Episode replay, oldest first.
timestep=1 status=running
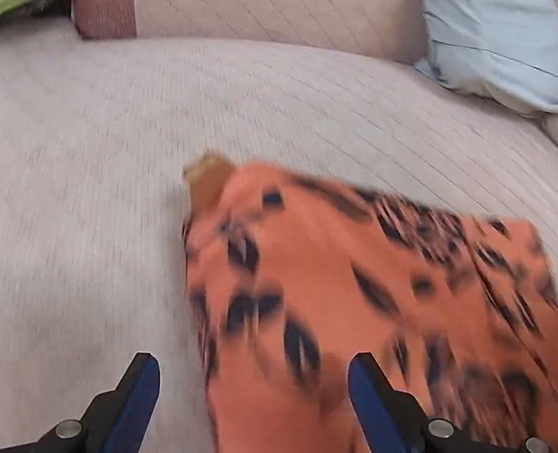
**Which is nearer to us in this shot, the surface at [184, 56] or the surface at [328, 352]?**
the surface at [328, 352]

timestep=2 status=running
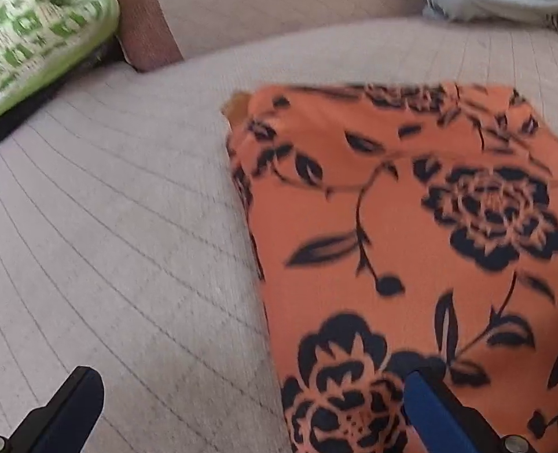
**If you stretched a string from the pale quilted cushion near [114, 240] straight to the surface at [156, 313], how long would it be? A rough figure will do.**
92 mm

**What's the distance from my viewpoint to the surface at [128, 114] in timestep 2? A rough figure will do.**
435 mm

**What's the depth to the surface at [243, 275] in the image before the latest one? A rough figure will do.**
166 mm

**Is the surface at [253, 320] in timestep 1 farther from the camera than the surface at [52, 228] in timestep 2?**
nope

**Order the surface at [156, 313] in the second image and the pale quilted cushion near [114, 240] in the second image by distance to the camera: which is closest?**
the surface at [156, 313] in the second image

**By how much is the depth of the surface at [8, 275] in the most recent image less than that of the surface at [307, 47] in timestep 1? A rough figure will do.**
191 mm

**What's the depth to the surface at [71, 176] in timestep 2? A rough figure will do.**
366 mm

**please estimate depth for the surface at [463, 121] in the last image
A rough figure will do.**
213 mm

